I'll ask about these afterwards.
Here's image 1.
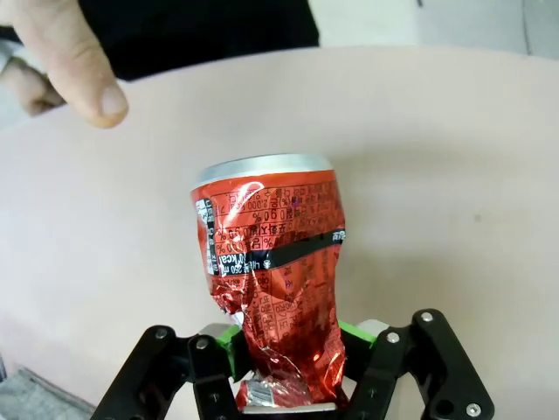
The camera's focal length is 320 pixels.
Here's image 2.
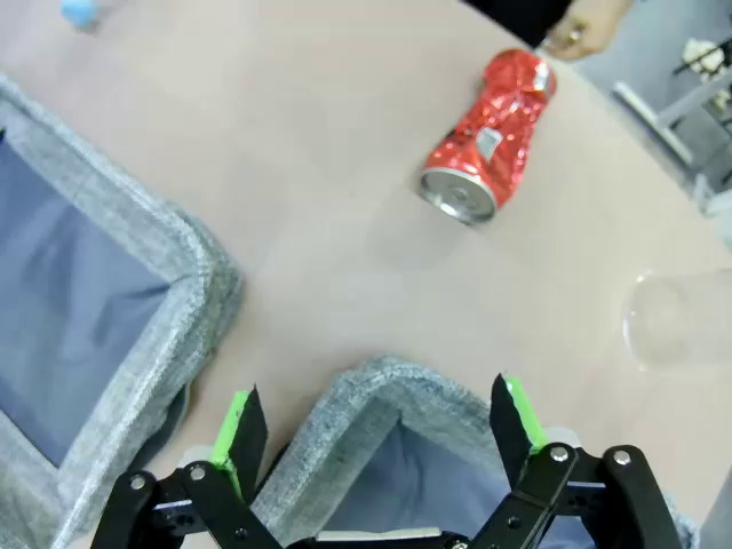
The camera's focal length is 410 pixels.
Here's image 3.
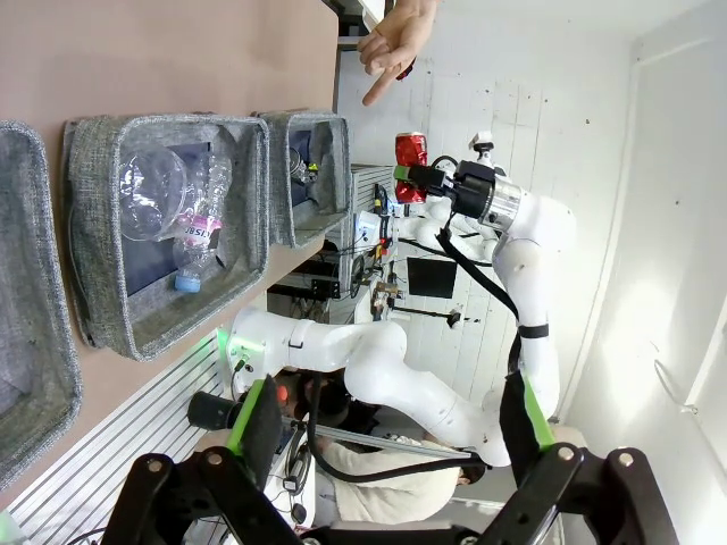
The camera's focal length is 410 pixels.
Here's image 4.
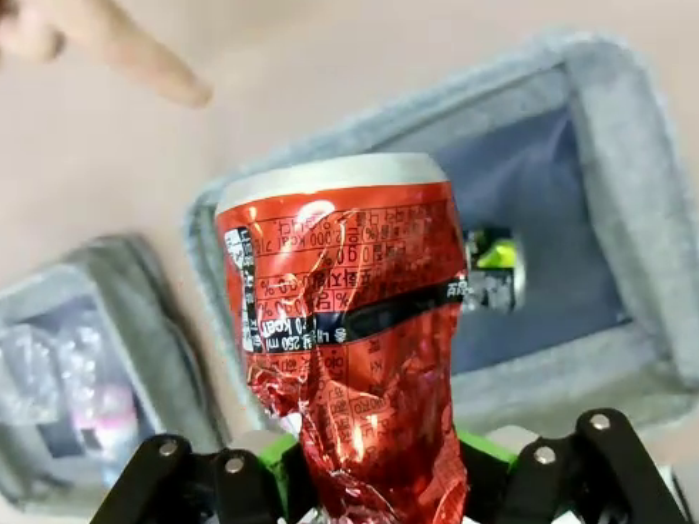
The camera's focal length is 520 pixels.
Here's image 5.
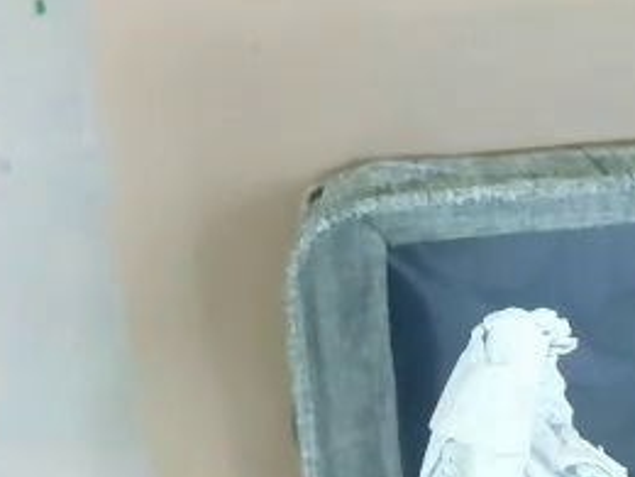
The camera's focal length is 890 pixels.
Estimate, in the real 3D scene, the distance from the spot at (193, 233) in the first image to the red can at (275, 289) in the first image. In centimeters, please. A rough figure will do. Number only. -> 10
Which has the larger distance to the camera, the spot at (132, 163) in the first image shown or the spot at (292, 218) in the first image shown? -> spot at (132, 163) in the first image shown
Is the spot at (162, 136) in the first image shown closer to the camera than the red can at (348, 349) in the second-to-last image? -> No.
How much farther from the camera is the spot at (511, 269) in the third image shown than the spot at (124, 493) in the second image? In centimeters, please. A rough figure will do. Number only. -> 58
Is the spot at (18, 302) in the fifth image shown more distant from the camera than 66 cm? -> Yes.
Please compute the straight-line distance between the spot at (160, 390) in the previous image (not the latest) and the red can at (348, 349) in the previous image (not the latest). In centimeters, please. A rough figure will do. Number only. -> 30
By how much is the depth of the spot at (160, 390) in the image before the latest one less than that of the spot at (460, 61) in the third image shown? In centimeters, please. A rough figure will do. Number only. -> 275
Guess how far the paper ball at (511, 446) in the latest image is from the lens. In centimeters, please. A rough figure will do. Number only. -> 13
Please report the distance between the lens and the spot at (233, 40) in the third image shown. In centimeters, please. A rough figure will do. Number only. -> 50
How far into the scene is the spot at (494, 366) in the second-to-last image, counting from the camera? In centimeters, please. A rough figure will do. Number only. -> 35
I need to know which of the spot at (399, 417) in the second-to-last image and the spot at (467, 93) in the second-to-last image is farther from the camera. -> spot at (467, 93) in the second-to-last image
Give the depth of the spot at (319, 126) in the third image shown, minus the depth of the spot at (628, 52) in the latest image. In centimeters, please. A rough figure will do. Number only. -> 43
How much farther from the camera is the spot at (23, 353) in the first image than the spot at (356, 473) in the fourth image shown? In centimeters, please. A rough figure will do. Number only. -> 16
